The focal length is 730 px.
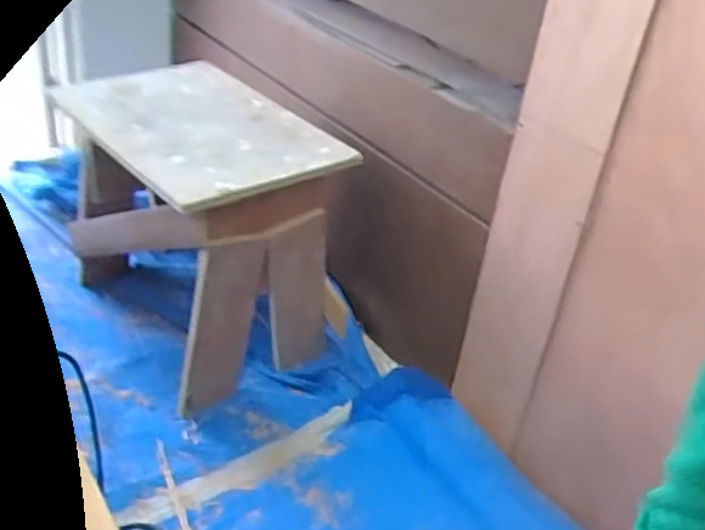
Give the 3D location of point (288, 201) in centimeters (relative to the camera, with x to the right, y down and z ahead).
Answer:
(-12.2, -12.2, 140.6)

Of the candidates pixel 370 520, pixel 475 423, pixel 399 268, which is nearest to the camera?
pixel 370 520

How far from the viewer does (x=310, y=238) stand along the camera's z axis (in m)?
1.522

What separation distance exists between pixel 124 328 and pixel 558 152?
1045mm

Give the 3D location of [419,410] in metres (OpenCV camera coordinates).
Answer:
(0.141, 0.303, 1.528)

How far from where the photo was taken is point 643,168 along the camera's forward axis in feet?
3.703

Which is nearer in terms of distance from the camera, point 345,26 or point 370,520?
point 370,520

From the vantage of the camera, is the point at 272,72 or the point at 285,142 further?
the point at 272,72

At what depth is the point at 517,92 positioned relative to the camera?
147.2 cm

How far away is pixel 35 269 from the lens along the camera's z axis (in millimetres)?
1831

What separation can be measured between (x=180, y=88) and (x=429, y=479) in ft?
3.133

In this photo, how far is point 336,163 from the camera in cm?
142.8

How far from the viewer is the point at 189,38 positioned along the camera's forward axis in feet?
7.203

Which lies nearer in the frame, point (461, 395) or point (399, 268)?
point (461, 395)

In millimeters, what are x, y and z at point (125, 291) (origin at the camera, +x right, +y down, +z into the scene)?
(-552, 64, 1784)

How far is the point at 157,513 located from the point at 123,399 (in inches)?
11.32

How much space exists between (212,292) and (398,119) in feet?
1.682

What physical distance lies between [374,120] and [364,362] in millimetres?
529

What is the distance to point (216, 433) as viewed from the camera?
58.81 inches

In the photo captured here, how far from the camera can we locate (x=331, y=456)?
1465mm

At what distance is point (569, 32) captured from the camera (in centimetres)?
121.2

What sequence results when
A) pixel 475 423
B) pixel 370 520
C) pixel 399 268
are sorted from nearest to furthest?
pixel 370 520, pixel 475 423, pixel 399 268

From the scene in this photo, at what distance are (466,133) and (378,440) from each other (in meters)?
0.634
